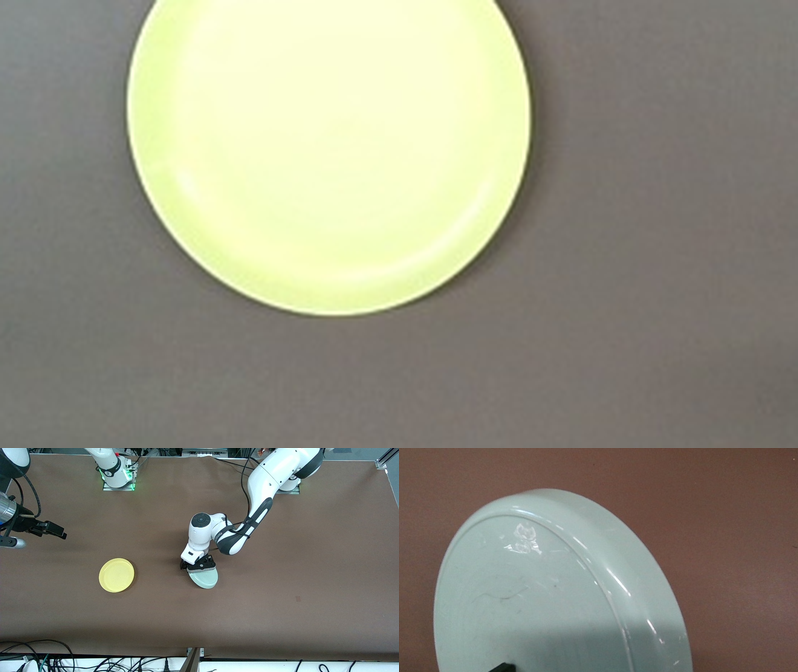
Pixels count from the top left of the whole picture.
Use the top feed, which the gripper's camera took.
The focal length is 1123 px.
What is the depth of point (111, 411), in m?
0.568
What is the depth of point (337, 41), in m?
0.519
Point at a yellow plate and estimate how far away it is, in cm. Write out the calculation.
Pixel: (327, 108)
Opposite edges: (128, 114), (530, 114)
Span in pixels = 530 - 128 = 402 px
Physical span ~ 18.6 cm
Distance from the camera = focal length * physical span / span in pixels = 1123 * 18.6 / 402 = 52.0 cm
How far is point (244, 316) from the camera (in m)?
0.554
